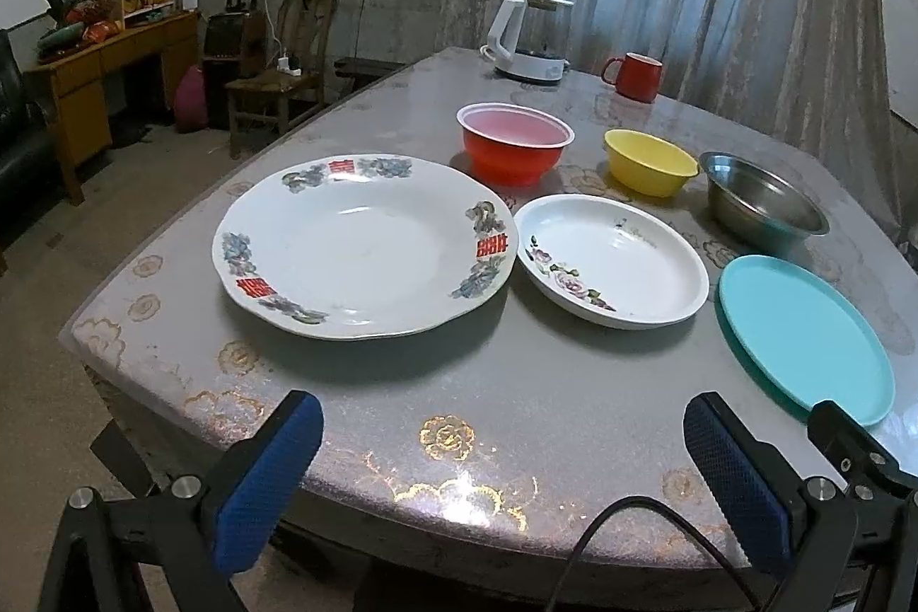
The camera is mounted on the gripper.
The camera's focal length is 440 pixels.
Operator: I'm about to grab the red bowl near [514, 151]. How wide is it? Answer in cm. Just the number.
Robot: 9.1
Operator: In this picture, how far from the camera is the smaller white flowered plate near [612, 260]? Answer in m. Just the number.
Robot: 0.327
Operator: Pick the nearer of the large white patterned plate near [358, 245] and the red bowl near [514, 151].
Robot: large white patterned plate
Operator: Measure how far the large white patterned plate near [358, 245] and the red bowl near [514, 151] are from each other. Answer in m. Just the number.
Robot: 0.150
